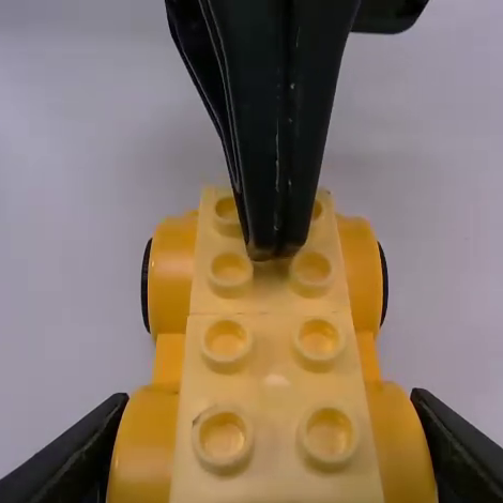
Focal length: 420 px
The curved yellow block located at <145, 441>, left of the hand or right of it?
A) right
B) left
B
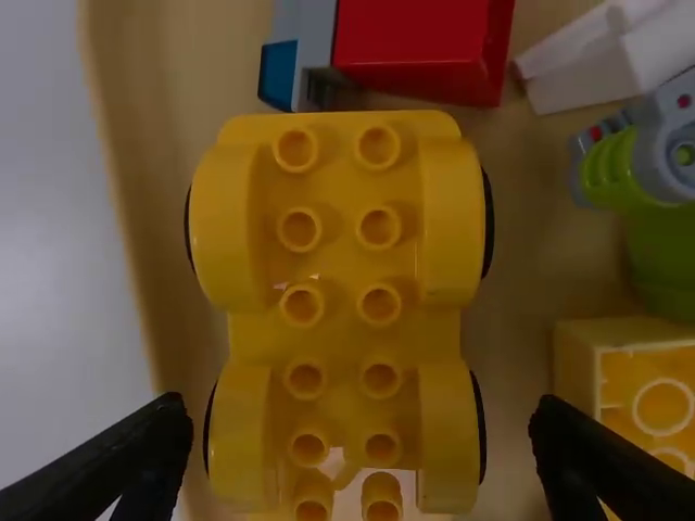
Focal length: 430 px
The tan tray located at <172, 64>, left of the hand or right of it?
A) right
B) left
B
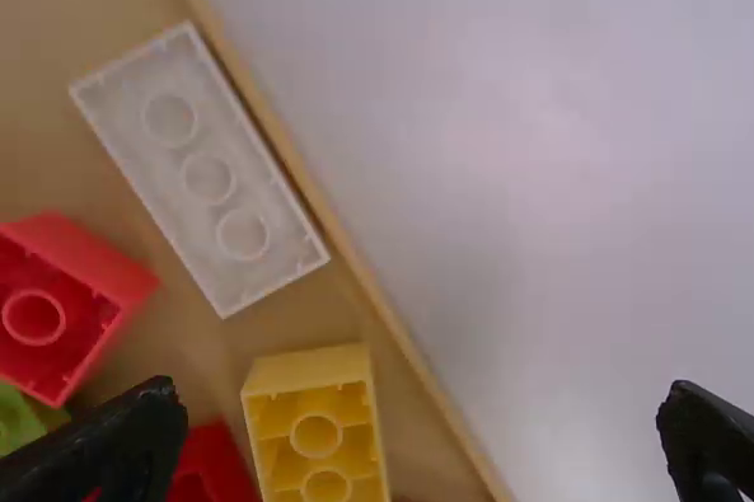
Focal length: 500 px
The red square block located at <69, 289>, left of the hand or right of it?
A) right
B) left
B
